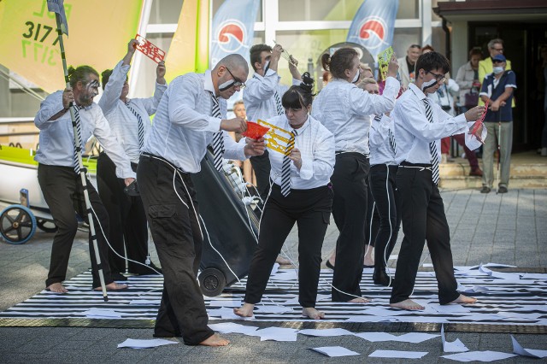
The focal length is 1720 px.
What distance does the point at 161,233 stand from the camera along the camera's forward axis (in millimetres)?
11694

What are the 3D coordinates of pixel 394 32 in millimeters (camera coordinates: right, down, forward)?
(2373, -2927, 33706)

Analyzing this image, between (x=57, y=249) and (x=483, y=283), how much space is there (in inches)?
150

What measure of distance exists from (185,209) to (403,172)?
2379mm

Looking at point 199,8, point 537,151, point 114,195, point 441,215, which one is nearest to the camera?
point 441,215

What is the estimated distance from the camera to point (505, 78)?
27160mm

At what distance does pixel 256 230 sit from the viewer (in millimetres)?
14592

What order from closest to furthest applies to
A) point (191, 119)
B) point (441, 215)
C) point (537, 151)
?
point (191, 119), point (441, 215), point (537, 151)

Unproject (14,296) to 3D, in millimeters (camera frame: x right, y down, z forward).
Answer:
(-2249, 997, 14892)

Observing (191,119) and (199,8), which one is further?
(199,8)

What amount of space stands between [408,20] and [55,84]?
46.7 feet

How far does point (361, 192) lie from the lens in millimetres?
14142

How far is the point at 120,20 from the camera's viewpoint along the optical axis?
22.8 meters

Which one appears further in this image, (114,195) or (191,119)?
(114,195)

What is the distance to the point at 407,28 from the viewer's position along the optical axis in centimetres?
3378

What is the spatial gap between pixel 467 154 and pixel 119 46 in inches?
345

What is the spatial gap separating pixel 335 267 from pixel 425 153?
134cm

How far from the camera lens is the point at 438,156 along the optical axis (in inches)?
537

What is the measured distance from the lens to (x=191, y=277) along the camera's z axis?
11700mm

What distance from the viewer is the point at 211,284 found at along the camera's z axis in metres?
14.4

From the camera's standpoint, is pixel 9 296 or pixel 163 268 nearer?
pixel 163 268

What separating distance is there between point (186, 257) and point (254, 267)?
57.1 inches

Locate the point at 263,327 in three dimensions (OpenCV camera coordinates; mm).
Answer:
(-71, 1058, 12474)
